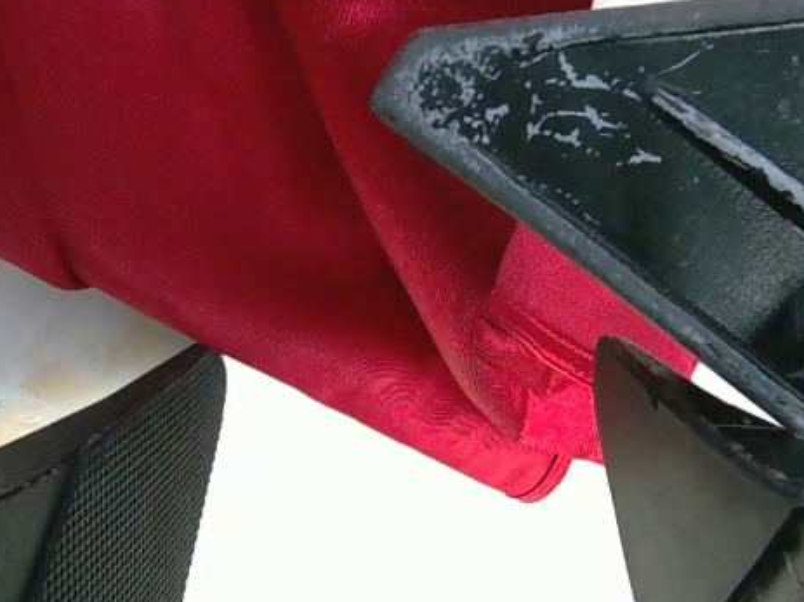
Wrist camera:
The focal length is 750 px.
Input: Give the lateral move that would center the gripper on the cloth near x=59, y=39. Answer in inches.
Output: 2.0 in to the left
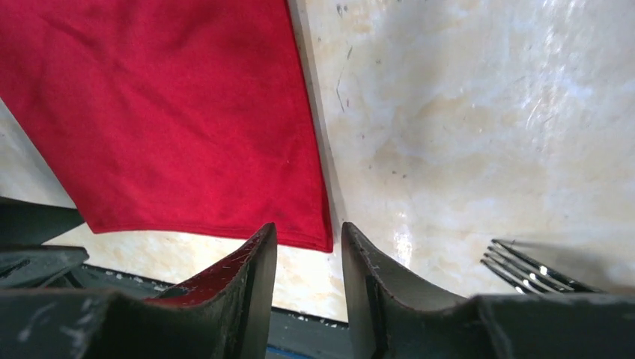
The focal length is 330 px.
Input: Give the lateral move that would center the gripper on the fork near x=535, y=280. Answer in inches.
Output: 4.6 in to the right
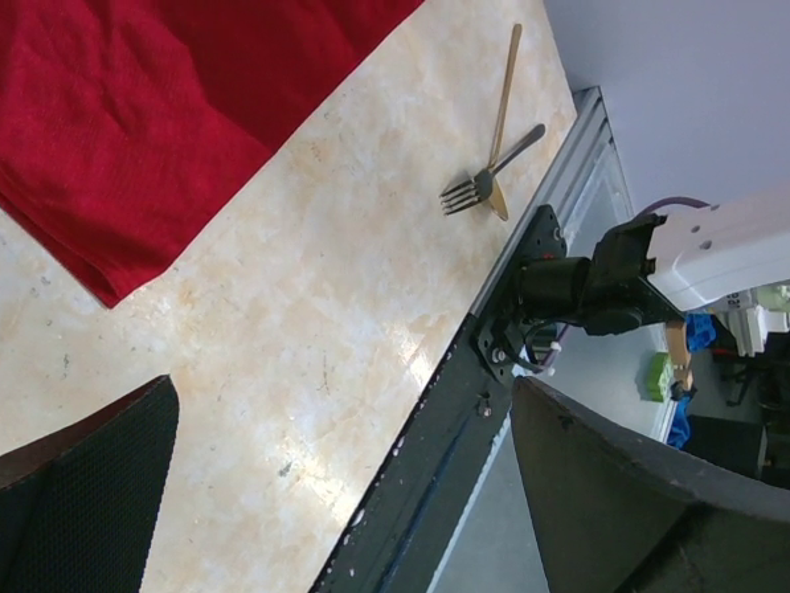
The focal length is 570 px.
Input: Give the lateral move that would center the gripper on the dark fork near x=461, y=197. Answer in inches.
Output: 3.9 in to the right
